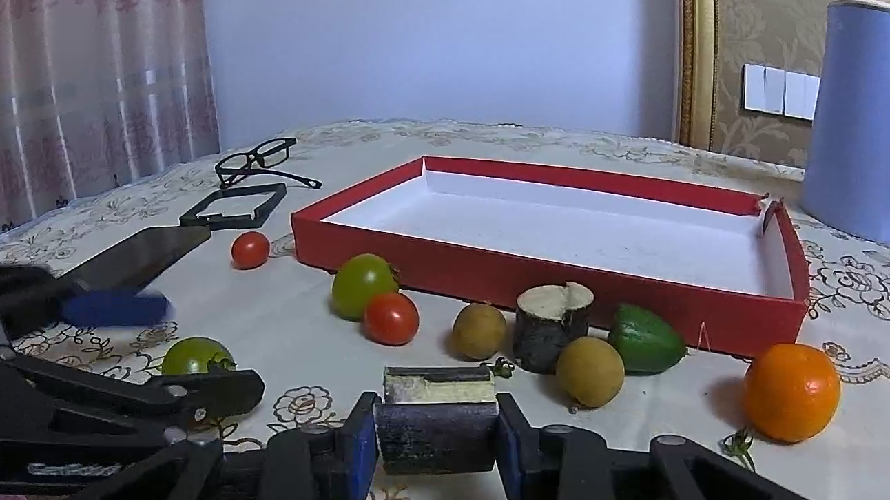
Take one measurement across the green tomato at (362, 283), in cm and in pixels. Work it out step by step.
Physical size ≈ 3.8 cm
Endpoints: (332, 306), (388, 264)
Apparent size = √((388 − 332)² + (306 − 264)²) = 70 px
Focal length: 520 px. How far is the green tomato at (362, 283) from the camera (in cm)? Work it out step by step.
Depth = focal length × physical size / apparent size = 520 × 3.8 / 70 = 28.2 cm
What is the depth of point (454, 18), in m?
1.03
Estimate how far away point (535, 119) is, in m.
1.07
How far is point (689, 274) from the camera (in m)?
0.30
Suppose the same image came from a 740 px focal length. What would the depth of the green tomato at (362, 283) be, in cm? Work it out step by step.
Depth = focal length × physical size / apparent size = 740 × 3.8 / 70 = 40.2 cm
